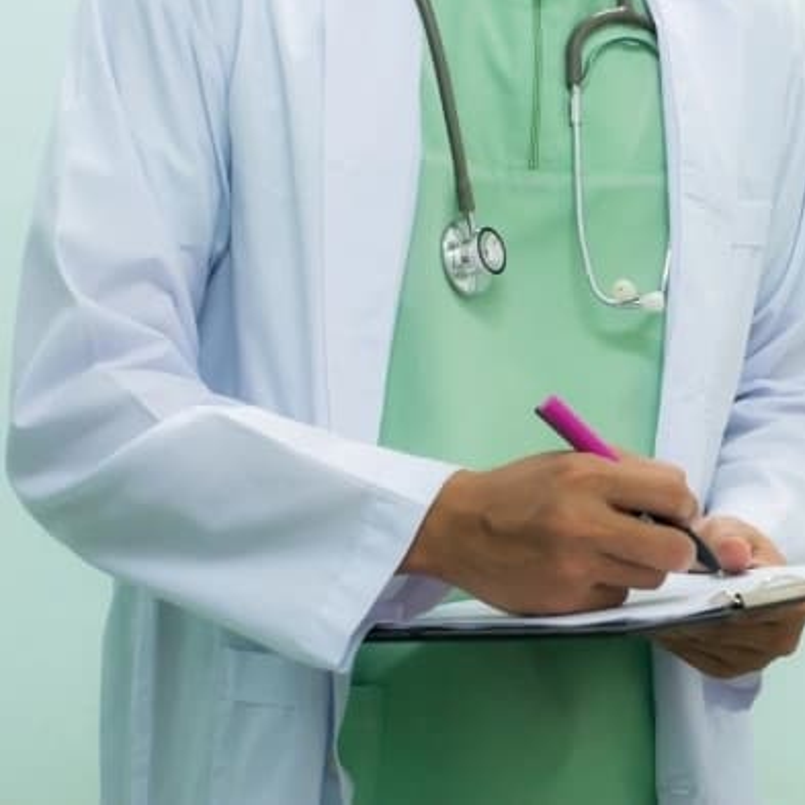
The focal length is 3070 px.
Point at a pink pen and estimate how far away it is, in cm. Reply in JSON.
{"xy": [605, 451], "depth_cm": 150.3}
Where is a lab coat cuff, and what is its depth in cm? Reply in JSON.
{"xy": [382, 562], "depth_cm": 148.4}
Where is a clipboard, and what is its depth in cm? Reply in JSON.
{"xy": [699, 599], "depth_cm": 145.4}
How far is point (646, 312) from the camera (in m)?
1.693
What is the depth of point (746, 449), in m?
1.758
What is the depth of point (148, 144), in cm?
156.4
